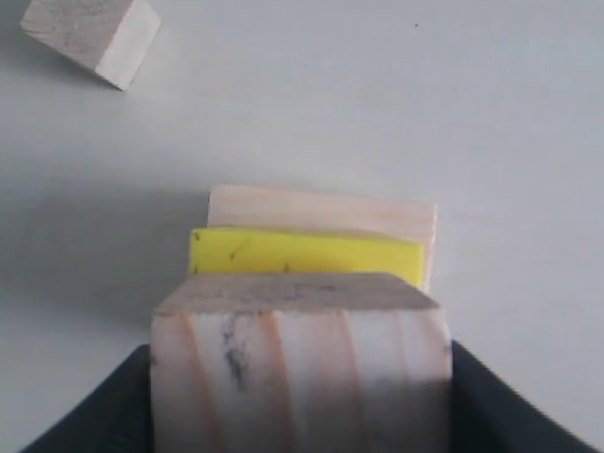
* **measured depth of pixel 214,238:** 155 mm.
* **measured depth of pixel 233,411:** 97 mm.
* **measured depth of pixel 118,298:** 298 mm.
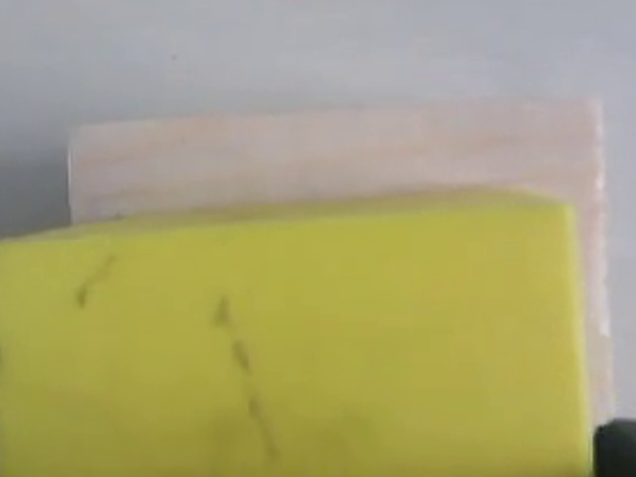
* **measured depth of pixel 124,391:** 111 mm.
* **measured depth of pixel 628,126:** 243 mm.
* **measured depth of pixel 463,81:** 245 mm.
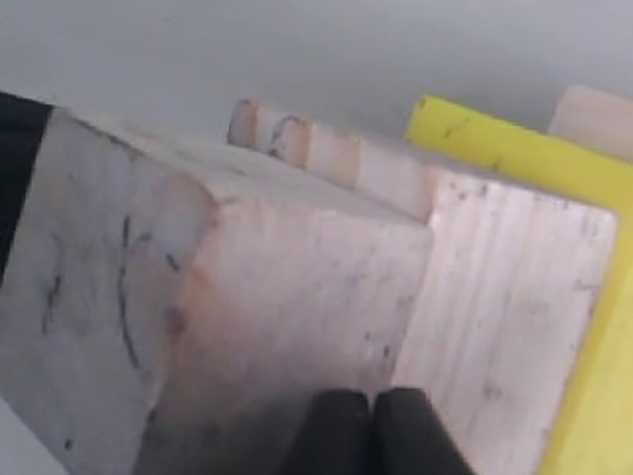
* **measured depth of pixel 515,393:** 162 mm.
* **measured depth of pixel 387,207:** 137 mm.
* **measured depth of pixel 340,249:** 124 mm.
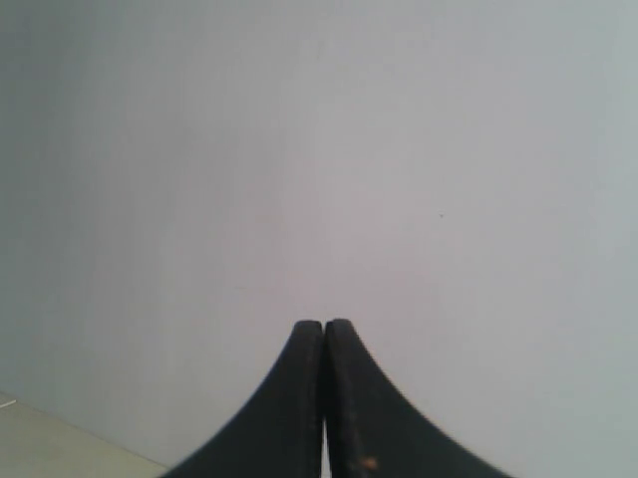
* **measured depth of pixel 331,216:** 698 mm.
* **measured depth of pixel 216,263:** 789 mm.
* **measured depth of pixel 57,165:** 904 mm.
